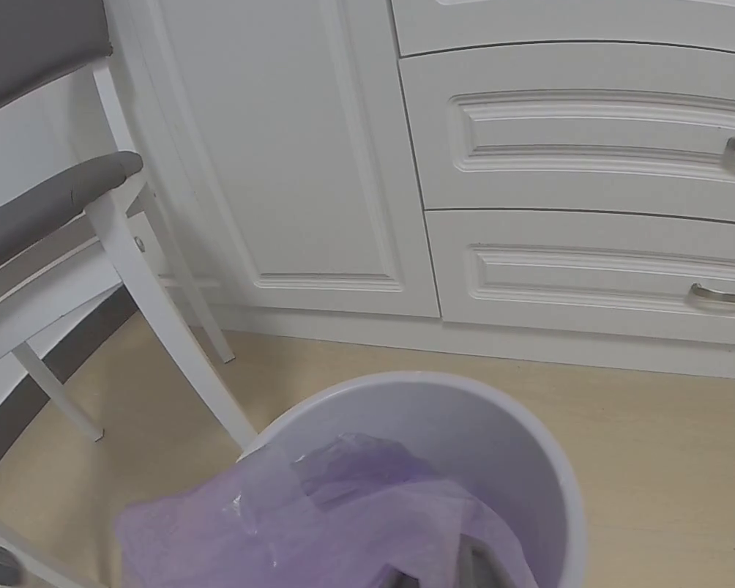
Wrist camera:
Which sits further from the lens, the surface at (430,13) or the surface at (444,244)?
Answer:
The surface at (444,244).
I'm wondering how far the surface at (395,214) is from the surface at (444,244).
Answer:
Around 3.0 in.
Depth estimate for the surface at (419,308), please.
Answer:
Around 22.9 in.
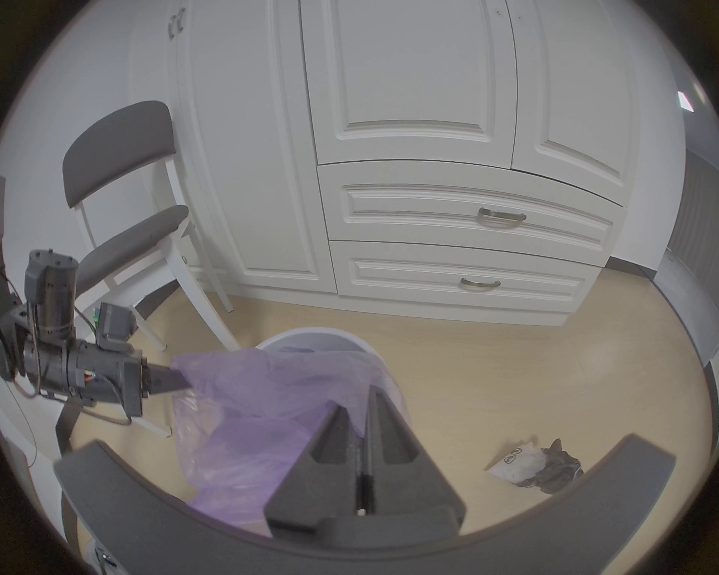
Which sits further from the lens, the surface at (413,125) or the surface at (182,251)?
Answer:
The surface at (182,251).
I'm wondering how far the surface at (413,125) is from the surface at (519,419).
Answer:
Around 26.2 in.
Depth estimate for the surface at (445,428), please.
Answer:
Around 13.5 in.
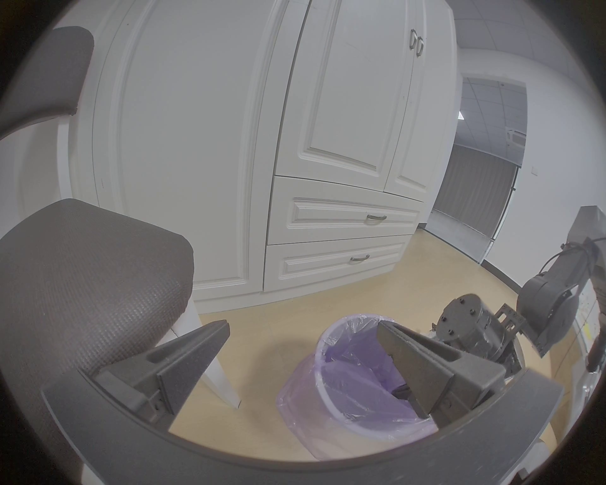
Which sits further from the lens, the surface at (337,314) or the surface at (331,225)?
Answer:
The surface at (337,314).
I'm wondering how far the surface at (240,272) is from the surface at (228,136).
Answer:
Around 13.5 in.
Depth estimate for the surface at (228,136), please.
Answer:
Around 10.5 in.
